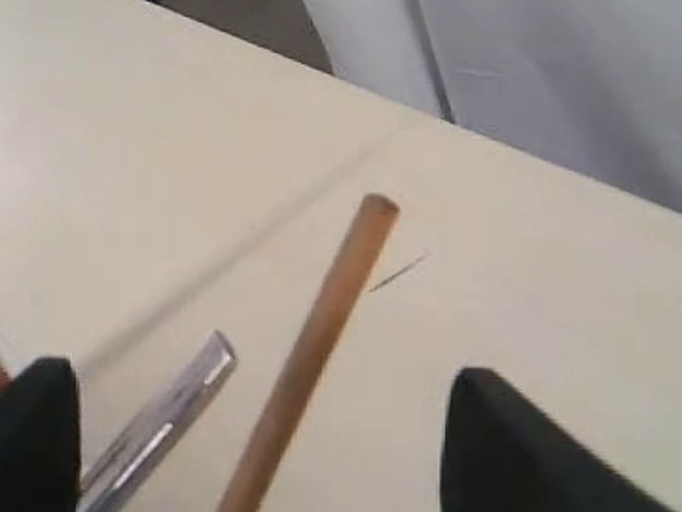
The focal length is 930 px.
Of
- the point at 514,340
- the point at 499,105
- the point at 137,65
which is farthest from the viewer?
the point at 499,105

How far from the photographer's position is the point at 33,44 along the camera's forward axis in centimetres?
56.8

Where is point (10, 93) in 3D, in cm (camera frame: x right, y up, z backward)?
(-19.5, 9.5, -53.2)

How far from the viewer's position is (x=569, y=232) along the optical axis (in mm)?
318

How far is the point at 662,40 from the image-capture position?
668mm

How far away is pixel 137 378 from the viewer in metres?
0.337

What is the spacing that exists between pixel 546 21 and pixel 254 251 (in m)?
0.464

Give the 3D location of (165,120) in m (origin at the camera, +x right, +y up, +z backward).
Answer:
(-0.086, 0.067, -0.452)

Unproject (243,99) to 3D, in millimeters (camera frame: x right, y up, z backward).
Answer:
(-46, 75, -441)

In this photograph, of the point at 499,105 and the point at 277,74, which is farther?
the point at 499,105

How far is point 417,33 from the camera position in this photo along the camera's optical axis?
0.906 m

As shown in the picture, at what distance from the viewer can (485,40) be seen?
2.683ft

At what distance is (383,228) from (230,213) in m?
0.078

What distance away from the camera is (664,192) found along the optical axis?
73.1 cm

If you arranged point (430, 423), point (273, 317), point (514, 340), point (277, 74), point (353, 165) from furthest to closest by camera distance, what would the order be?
point (277, 74) → point (353, 165) → point (273, 317) → point (514, 340) → point (430, 423)

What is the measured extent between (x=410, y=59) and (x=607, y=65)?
0.233 m

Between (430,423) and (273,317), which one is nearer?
(430,423)

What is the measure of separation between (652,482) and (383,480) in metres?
0.071

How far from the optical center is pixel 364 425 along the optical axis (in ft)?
0.956

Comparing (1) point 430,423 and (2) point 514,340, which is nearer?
(1) point 430,423

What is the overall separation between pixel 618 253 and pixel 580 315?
0.087ft

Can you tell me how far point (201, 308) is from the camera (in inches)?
13.84
